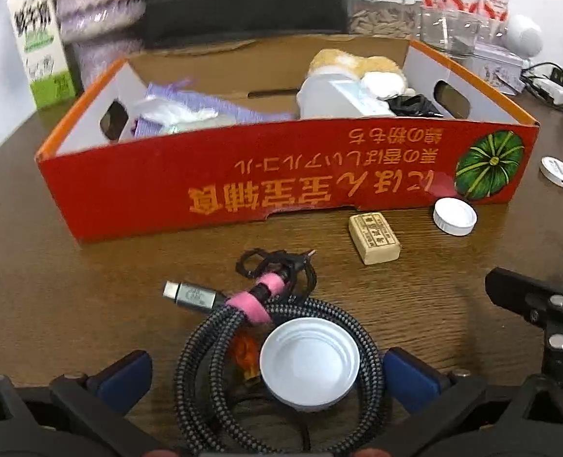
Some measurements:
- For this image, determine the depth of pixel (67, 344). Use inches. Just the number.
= 7
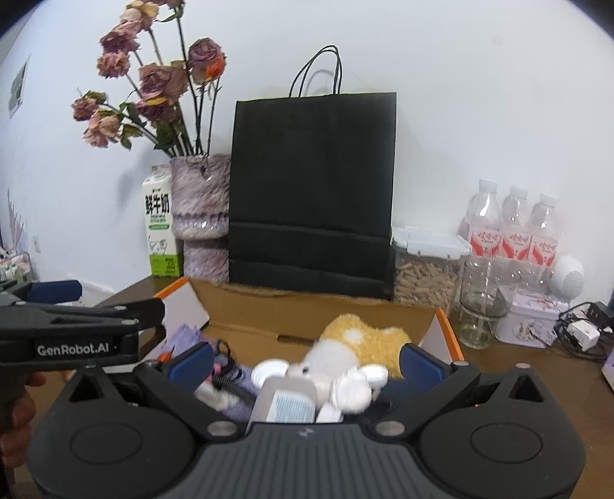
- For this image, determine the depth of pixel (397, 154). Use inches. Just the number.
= 17
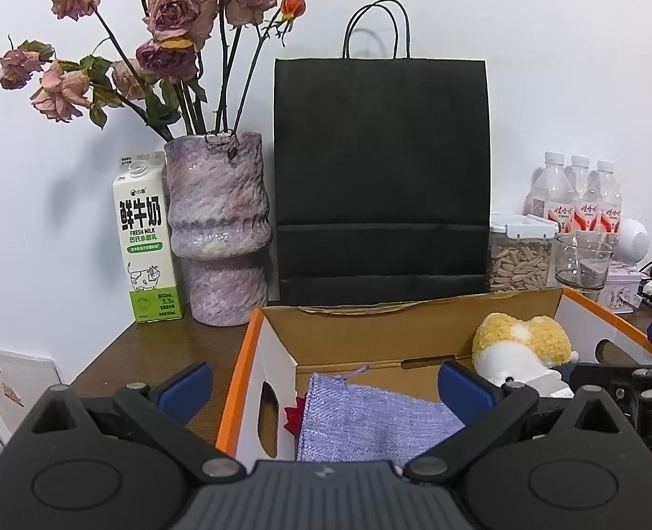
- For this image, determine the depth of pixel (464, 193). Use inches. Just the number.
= 15
